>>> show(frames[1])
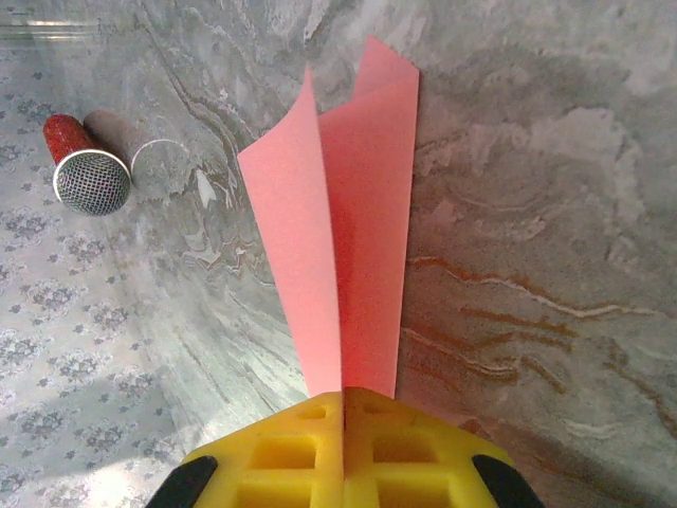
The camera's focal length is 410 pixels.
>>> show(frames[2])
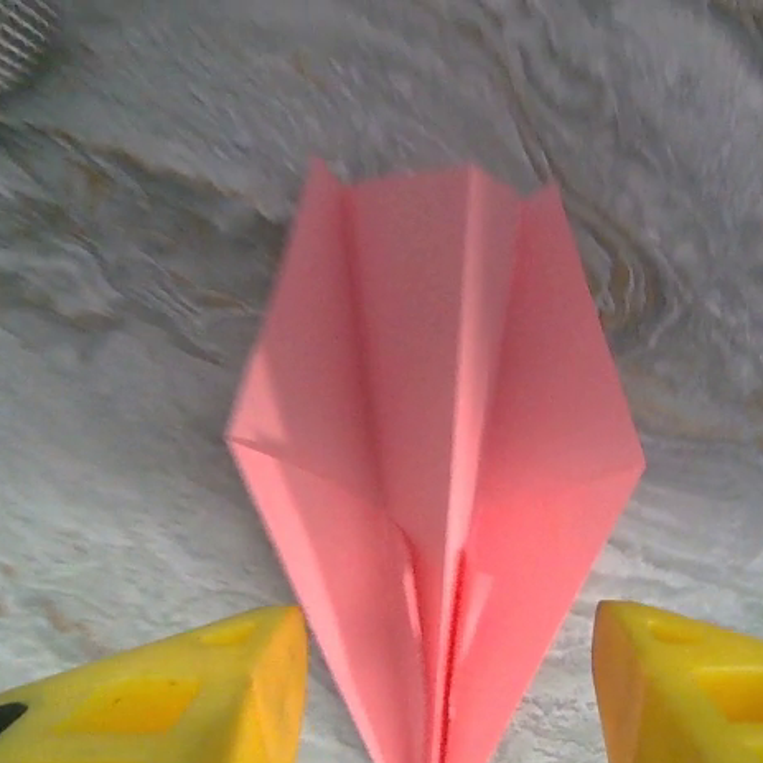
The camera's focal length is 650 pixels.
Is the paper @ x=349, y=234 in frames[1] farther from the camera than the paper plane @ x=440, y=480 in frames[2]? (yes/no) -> no
